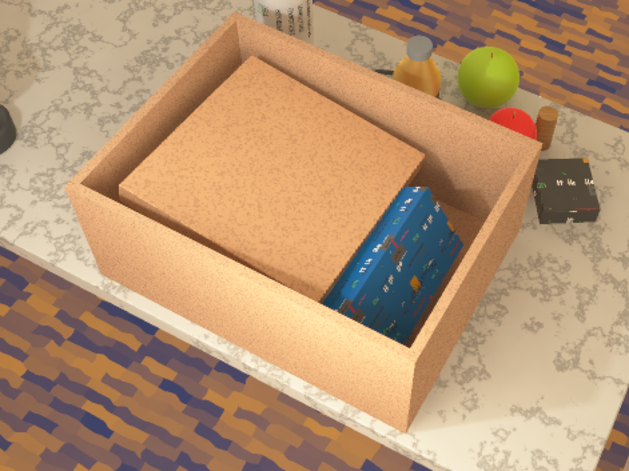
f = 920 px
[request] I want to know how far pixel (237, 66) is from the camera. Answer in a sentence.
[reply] In this image, the depth of pixel (237, 66) is roughly 1.139 m.
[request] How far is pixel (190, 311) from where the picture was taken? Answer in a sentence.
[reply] The camera's distance to pixel (190, 311) comes out to 1.037 m.
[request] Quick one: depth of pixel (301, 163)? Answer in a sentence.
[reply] Along the camera's viewing axis, pixel (301, 163) is 1.021 m out.
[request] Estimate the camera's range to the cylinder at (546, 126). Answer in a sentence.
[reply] The camera is separated from the cylinder at (546, 126) by 1.140 m.
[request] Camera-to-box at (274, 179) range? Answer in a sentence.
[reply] The box at (274, 179) lies at roughly 1.004 m from the camera.
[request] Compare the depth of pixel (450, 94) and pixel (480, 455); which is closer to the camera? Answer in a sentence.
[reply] From the camera's viewpoint, the closer of pixel (450, 94) and pixel (480, 455) is pixel (480, 455).
